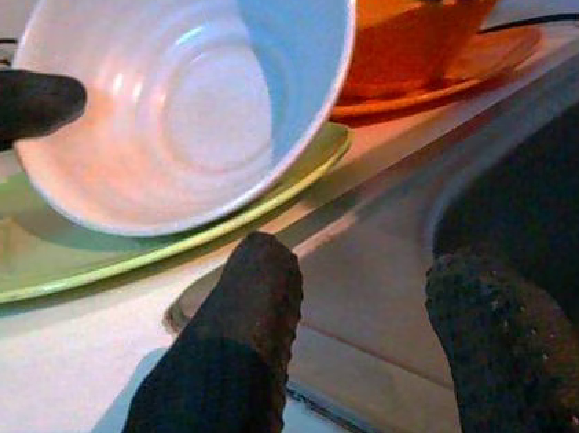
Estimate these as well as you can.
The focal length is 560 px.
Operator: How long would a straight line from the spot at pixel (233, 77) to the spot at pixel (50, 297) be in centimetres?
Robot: Just about 13.7cm.
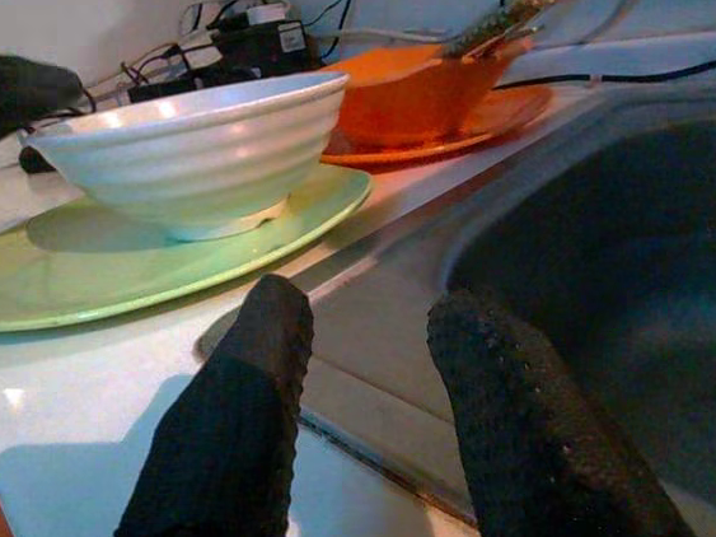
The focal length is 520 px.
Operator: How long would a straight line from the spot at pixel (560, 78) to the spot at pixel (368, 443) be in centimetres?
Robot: Just about 45.6cm.
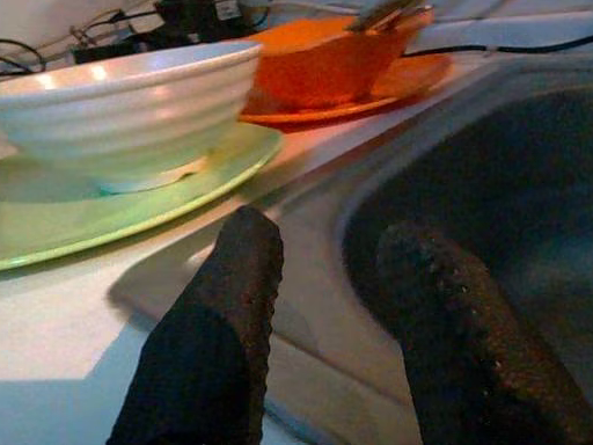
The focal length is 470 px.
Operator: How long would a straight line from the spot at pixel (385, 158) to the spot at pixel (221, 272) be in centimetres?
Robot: Just about 21.7cm.
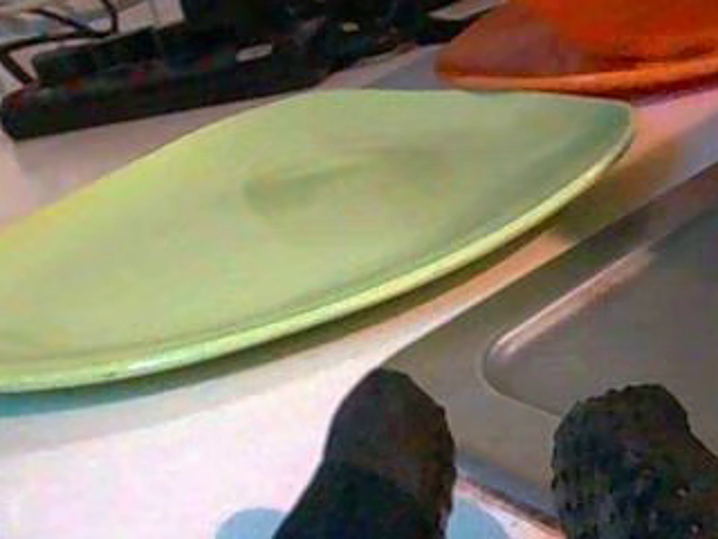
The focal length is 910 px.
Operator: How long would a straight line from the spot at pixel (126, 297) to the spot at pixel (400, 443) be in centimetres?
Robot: Just about 21.0cm.
